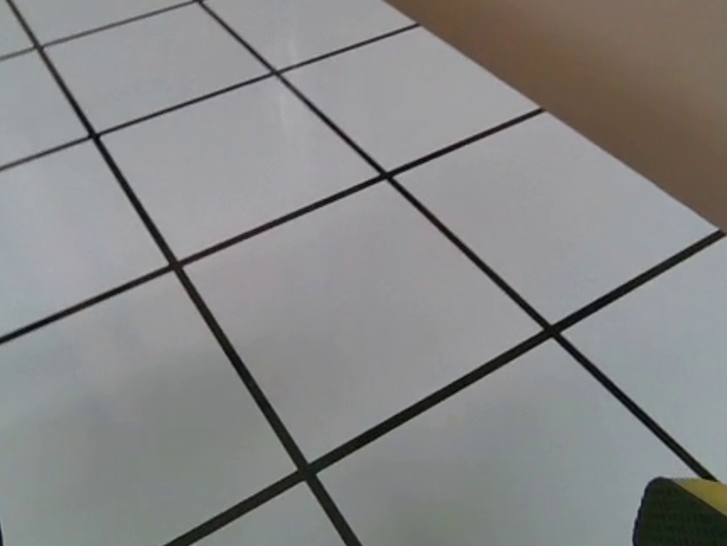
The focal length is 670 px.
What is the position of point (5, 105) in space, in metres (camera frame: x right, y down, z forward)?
(-0.184, -0.087, 0.326)

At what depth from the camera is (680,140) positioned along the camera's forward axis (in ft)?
1.01

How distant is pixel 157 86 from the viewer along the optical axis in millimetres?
341

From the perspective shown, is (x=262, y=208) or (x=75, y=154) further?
(x=75, y=154)

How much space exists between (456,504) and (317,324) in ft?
0.26

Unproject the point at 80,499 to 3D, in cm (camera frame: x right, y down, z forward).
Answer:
(-8.5, 6.8, 19.2)

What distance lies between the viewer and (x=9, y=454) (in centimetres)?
20.0

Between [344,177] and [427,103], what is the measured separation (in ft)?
0.23

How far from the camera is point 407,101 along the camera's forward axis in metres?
0.34

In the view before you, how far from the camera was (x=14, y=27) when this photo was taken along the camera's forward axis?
38.1cm

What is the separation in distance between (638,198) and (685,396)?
0.325ft

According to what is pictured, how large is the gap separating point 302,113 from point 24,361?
17.6cm

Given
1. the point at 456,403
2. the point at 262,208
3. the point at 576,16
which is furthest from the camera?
the point at 576,16

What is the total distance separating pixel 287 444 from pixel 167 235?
0.11m

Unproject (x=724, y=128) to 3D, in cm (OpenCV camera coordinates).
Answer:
(15.0, -6.0, 29.1)

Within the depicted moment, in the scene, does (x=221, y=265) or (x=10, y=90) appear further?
(x=10, y=90)

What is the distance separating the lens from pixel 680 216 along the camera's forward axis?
286 mm

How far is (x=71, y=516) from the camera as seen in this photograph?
18.8 centimetres

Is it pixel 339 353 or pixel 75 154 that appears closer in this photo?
pixel 339 353

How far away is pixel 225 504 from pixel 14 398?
0.273 feet

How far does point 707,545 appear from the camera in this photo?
82 millimetres

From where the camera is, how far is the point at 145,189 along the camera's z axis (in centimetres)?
28.7

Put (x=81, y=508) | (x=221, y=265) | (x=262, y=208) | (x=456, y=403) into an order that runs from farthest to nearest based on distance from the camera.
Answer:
1. (x=262, y=208)
2. (x=221, y=265)
3. (x=456, y=403)
4. (x=81, y=508)
